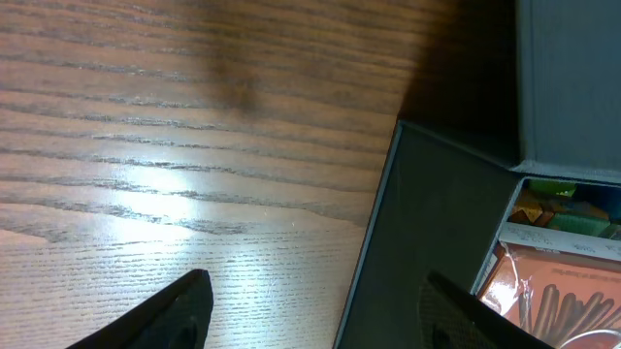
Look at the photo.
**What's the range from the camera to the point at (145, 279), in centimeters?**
17.4 cm

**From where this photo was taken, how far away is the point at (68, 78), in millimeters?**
130 mm

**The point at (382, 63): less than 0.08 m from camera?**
nope

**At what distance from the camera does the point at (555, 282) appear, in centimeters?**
11.3 cm

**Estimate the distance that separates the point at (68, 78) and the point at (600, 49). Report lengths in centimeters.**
20.5 cm

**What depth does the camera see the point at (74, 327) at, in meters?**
0.176 m

